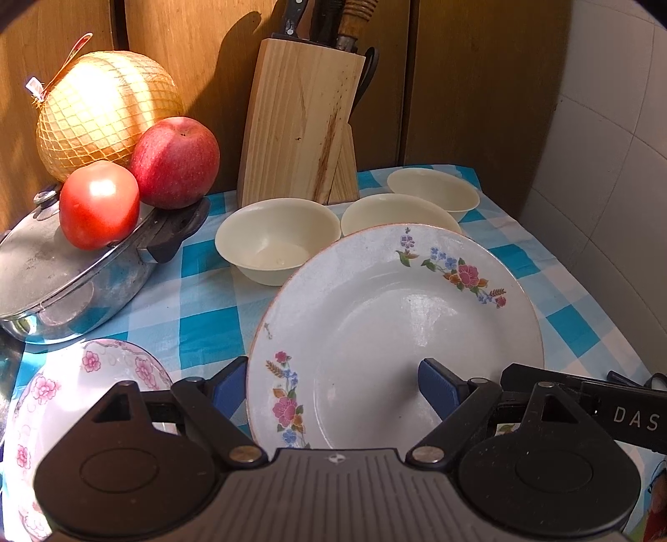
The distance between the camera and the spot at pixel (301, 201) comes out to 12.3 in.
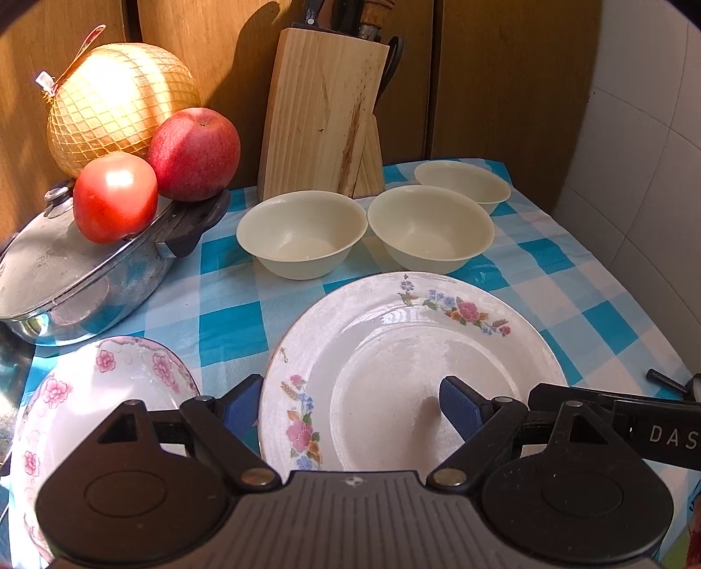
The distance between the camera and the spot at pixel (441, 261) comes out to 9.7 in.
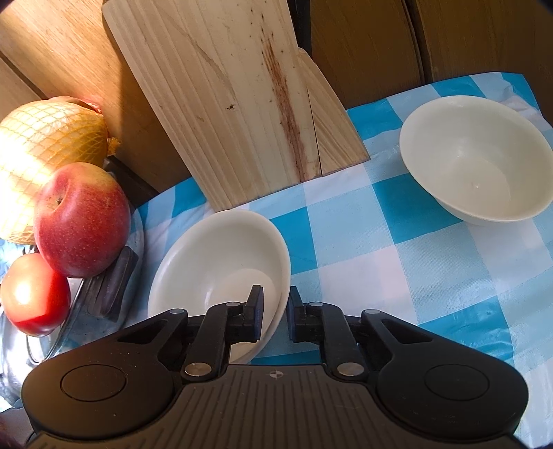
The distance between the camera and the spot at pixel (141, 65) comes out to 5.0 in.
